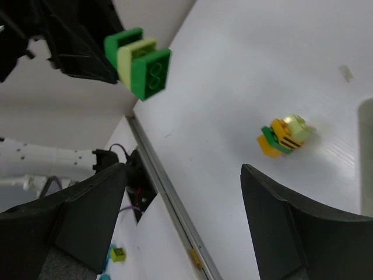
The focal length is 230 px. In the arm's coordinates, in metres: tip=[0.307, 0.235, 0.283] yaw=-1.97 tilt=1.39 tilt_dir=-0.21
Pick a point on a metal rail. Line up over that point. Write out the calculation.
Metal rail: at (169, 201)
Where the gripper would land: (320, 209)
Error right in the picture: about -0.337 m
Error up in the picture: about 0.050 m
Picture right, in the arm's axes = (cos(yaw), sin(yaw)) = (cos(-1.97), sin(-1.97)) = (-0.389, -0.921)
Picture up, in the arm's axes = (-sin(yaw), cos(yaw)) = (0.921, -0.389)
Move = error right * picture right + error up * picture up = -0.337 * (-0.389, -0.921) + 0.050 * (0.921, -0.389) = (0.177, 0.291) m
Goal = tip + move = (0.307, 0.235) + (0.177, 0.291) = (0.484, 0.526) m
Distance to move = sqrt(0.177^2 + 0.291^2) = 0.341 m
Lined up before the move (within 0.02 m)? 0.341 >= 0.02, so no
